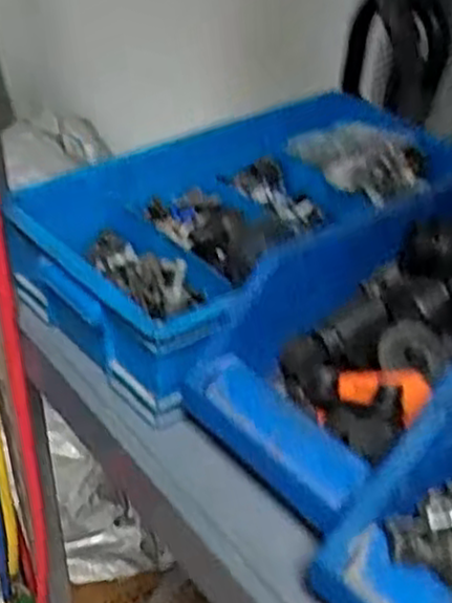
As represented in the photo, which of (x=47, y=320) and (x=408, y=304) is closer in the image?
(x=408, y=304)

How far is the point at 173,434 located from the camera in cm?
50.7

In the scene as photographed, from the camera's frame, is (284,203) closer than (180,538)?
Yes

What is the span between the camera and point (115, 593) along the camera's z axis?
1385mm

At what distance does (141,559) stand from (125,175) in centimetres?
85.5

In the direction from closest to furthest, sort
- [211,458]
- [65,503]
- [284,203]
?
[211,458] → [284,203] → [65,503]

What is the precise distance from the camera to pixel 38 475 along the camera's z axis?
0.693 metres

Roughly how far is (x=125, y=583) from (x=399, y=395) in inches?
42.35

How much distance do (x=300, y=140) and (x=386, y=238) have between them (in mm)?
191

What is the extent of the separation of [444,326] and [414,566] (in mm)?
178

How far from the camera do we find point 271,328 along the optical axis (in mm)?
510

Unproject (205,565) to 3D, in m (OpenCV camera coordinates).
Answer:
(-0.036, 0.468, 1.342)

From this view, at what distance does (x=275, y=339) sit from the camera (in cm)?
51.6

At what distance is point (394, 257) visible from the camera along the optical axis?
1.755ft

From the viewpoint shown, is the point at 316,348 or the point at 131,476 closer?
the point at 316,348

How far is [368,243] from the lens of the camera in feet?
1.717

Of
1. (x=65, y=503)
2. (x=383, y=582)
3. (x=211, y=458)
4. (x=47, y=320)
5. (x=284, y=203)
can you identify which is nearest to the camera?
(x=383, y=582)

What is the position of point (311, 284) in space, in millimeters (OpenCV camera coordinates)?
(53, -9, 505)

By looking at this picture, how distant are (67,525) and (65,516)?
0.017 meters

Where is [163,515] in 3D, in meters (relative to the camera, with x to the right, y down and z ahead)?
(-0.107, 0.365, 1.299)

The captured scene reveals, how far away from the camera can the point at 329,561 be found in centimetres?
38.0

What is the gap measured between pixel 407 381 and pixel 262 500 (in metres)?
0.110

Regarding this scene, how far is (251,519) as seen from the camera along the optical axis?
457 millimetres
